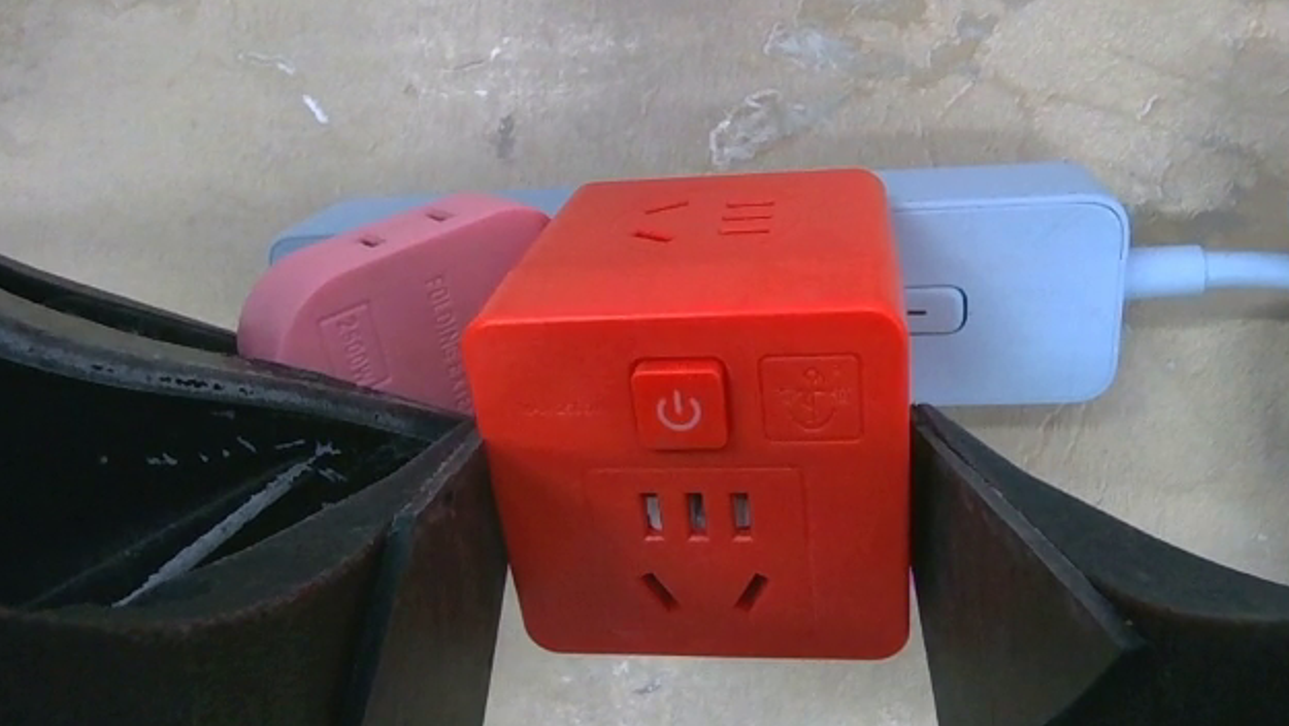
<question>Treating the image as a 2D array with row 0 at the bottom, is the pale blue power strip at (1011, 232) in a lower-numbered row than the red cube socket at (689, 376)?</question>
<answer>No</answer>
<question>Cutting a strip off one side of this photo to lose the pink adapter at (361, 304) but keep the pale blue power strip at (1011, 232), which side should I cut, right or left?</question>
<answer>Left</answer>
<question>Suppose a haze effect is added that grows stronger toward the top of the picture; which of the pale blue power strip at (1011, 232) or the red cube socket at (689, 376) looks hazier?</question>
<answer>The pale blue power strip</answer>
<question>If paper is unrolled rightward across the image from beyond both, which of the pink adapter at (361, 304) or the red cube socket at (689, 376) vanishes under it first?</question>
<answer>The pink adapter</answer>
<question>In a horizontally flipped copy of this photo, is the pale blue power strip at (1011, 232) to the right or left of the red cube socket at (689, 376)?</question>
<answer>Left</answer>
